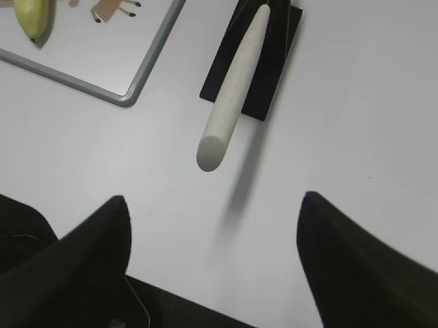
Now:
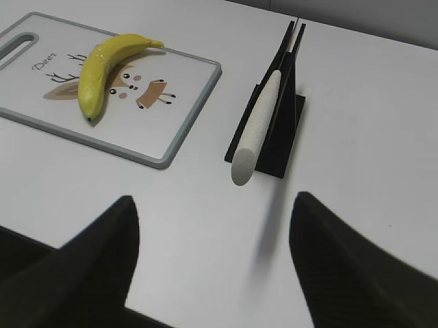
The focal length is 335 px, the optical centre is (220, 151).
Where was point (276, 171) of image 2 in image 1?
[256, 113]
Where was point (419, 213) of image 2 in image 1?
[402, 163]
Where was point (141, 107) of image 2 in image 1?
[97, 21]
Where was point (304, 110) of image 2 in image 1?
[298, 29]
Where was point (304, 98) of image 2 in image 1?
[300, 11]
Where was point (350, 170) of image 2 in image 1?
[340, 111]
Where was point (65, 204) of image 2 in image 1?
[17, 149]
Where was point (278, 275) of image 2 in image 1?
[248, 229]
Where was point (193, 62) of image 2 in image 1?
out of view
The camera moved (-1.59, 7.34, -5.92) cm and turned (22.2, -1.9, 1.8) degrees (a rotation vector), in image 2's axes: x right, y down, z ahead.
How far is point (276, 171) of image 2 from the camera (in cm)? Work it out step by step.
In image 1: (256, 113)
Lens distortion: small
Without the rotation = (256, 113) rotated by (-22.2, 1.9, -1.8) degrees = (270, 244)
Parallax in y = 244 - 171 = 73 px
Pixels from centre = 244 - 151 = 93 px
Depth = (focal length × move down - pixels from centre × move ahead) / parallax = (335 × 7.34 - 93 × (-5.92)) / 73 = (2458.9 - (-550.56)) / 73 = 3009.46 / 73 = 41.2 cm
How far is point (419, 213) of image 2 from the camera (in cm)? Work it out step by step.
In image 1: (402, 163)
Lens distortion: small
Without the rotation = (402, 163) rotated by (-22.2, 1.9, -1.8) degrees = (437, 297)
Parallax in y = 297 - 213 = 84 px
Pixels from centre = 297 - 151 = 146 px
Depth = (focal length × move down - pixels from centre × move ahead) / parallax = (335 × 7.34 - 146 × (-5.92)) / 84 = (2458.9 - (-864.32)) / 84 = 3323.22 / 84 = 39.6 cm
